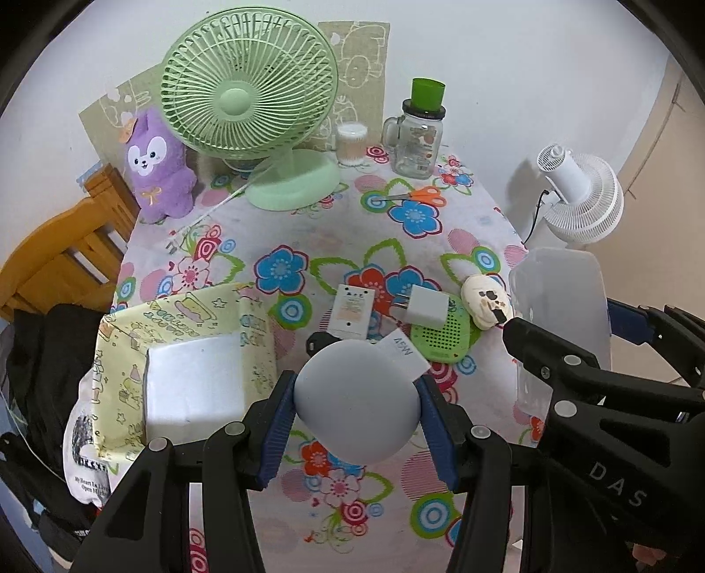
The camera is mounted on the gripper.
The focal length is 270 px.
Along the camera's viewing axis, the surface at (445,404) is 93 mm out.
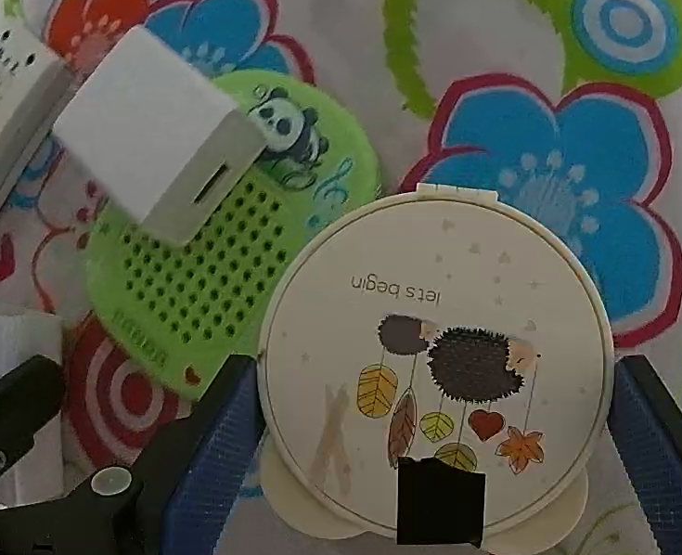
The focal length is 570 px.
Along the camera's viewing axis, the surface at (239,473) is 104 mm out.
